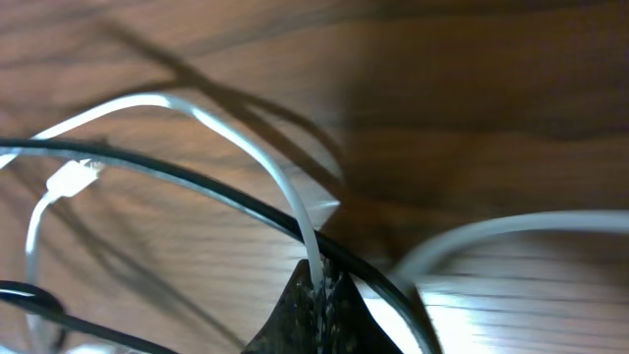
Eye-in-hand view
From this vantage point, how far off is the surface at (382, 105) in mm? I'd estimate 79 millimetres.
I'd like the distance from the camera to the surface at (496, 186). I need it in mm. Maybe 75 millimetres.
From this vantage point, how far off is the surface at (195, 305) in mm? Looks like 127 millimetres.
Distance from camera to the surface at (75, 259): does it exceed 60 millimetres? yes
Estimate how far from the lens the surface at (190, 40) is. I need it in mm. Estimated at 92 millimetres.
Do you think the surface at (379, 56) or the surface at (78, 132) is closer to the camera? Should be the surface at (379, 56).
